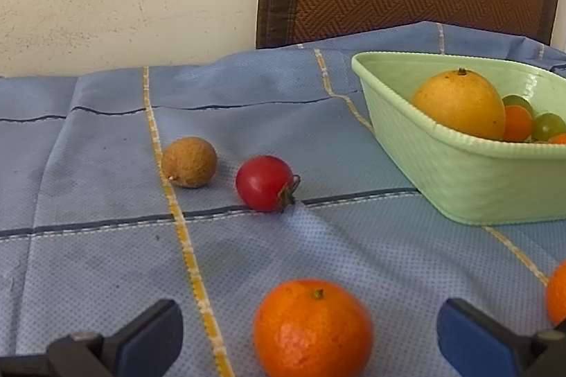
[request] Using a heat-style depth colormap where near is light and far is dark, would the tangerine at (313, 335) or the red fruit at (267, 184) be the darker patch? Answer the red fruit at (267, 184) or the tangerine at (313, 335).
[reply] The red fruit
[request] First claim: the red fruit at (267, 184) is not nearer the camera than the tangerine at (313, 335). Second claim: the tangerine at (313, 335) is not nearer the camera than the red fruit at (267, 184). Which is mistaken, the second claim or the first claim?
[reply] The second claim
[request] Cropping in from just one edge, from which edge, top or bottom, would the red fruit at (267, 184) survive longer than the tangerine at (313, 335)?
[reply] Bottom
